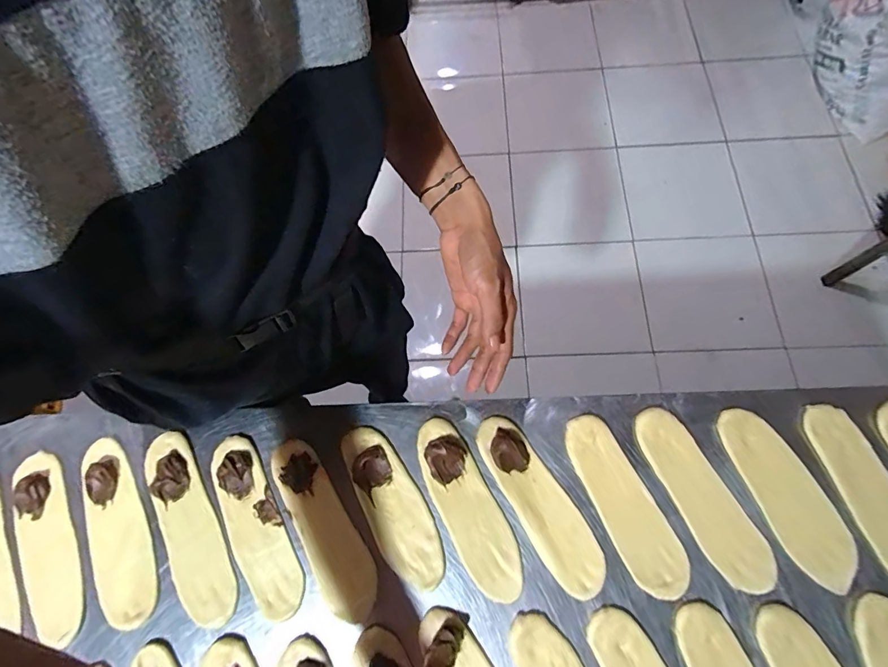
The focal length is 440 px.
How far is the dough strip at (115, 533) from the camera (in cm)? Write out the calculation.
Opposite edges: (103, 437), (134, 629)
Real span ≈ 22.4 cm
Span in pixels = √((134 − 103)² + (629 − 437)²) = 194 px
Depth = focal length × real span ÷ span in pixels = 440 × 22.4 ÷ 194 = 50.8 cm
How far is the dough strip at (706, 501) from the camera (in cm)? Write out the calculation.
Opposite edges: (640, 413), (768, 592)
Real span ≈ 25.0 cm
Span in pixels = √((768 − 640)² + (592 − 413)²) = 220 px
Depth = focal length × real span ÷ span in pixels = 440 × 25.0 ÷ 220 = 50.0 cm
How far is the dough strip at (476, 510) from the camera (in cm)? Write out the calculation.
Opposite edges: (424, 422), (514, 601)
Real span ≈ 22.5 cm
Span in pixels = √((514 − 424)² + (601 − 422)²) = 200 px
Depth = focal length × real span ÷ span in pixels = 440 × 22.5 ÷ 200 = 49.5 cm
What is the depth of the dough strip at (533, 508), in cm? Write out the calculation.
Opposite edges: (492, 416), (595, 596)
Real span ≈ 23.3 cm
Span in pixels = √((595 − 492)² + (596 − 416)²) = 207 px
Depth = focal length × real span ÷ span in pixels = 440 × 23.3 ÷ 207 = 49.5 cm
